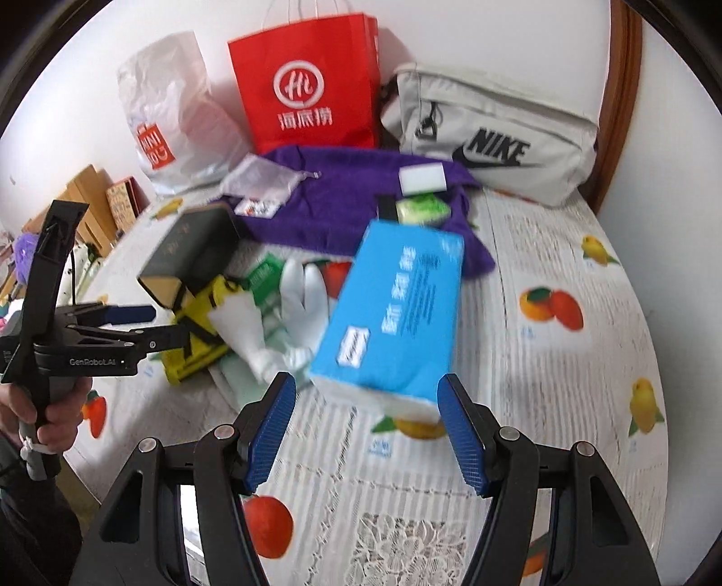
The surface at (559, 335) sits 226 mm from the camera.
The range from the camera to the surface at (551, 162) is 304 mm.
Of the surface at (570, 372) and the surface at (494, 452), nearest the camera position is the surface at (494, 452).
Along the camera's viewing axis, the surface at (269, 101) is 351 mm out.
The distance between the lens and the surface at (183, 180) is 403 mm.
